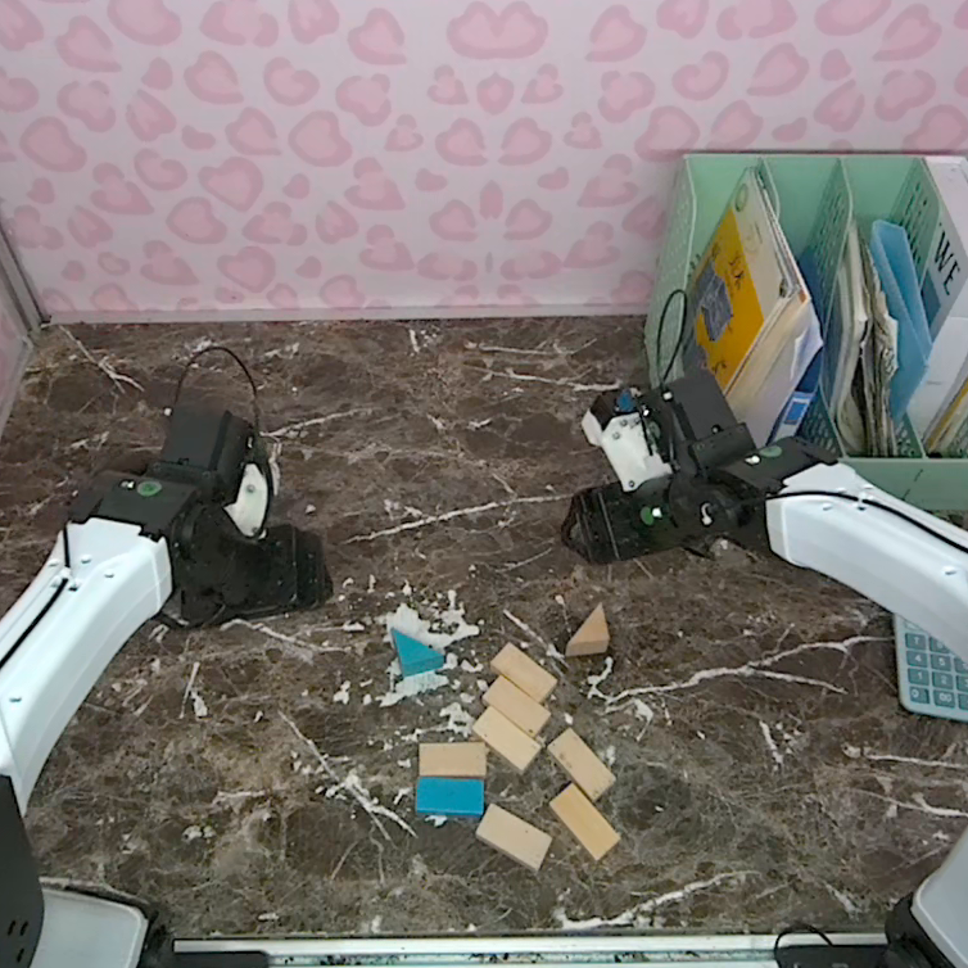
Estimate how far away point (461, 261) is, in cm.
121.6
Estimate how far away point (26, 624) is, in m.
0.509
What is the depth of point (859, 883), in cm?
80.8
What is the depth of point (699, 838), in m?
0.830
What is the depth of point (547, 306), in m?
1.264
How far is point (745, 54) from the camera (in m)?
1.007
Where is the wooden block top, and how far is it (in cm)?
(512, 664), 92.2 cm
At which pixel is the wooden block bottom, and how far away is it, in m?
(509, 833), 0.828 m
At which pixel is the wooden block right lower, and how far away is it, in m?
(596, 835), 0.824 m
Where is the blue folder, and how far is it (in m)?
(898, 271), 0.922 m
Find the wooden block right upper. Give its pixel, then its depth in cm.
(568, 747), 87.3 cm
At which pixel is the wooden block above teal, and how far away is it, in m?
(439, 763), 0.864 m
